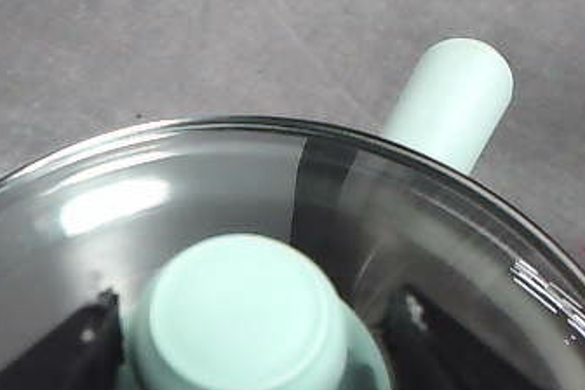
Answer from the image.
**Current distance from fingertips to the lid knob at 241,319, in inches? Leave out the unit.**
0.5

